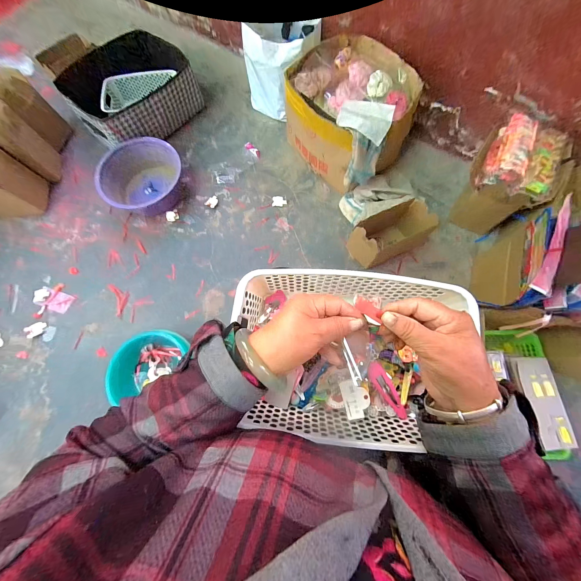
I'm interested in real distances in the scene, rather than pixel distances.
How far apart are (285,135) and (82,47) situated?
85.3cm

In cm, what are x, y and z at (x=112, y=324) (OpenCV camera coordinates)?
(-58.2, 11.3, 82.6)

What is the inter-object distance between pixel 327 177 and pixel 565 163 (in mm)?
689

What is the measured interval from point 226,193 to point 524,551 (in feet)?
3.47

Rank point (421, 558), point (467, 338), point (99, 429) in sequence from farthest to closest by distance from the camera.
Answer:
point (99, 429)
point (467, 338)
point (421, 558)

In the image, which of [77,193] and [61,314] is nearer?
[61,314]

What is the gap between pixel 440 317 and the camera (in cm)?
24.0

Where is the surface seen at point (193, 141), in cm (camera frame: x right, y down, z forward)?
(-39.8, -61.3, 103.9)

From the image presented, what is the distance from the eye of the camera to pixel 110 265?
88.6 centimetres

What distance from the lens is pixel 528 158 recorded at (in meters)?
0.70

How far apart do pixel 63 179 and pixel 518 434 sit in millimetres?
1422

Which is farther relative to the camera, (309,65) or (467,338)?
(309,65)

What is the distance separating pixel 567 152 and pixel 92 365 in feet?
5.20

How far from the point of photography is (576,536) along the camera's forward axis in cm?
20.1

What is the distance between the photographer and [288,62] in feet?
2.88

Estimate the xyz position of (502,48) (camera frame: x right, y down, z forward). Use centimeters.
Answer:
(59.5, -67.9, 70.8)

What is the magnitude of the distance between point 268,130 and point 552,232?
39.34 inches

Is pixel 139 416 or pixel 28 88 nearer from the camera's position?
pixel 139 416

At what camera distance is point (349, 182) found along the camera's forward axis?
2.768ft

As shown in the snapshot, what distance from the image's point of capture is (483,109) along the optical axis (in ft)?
2.77

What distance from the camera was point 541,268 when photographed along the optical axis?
0.54 metres

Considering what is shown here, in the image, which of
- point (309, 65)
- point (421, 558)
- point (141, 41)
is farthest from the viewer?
point (141, 41)

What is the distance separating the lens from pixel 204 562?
0.489ft
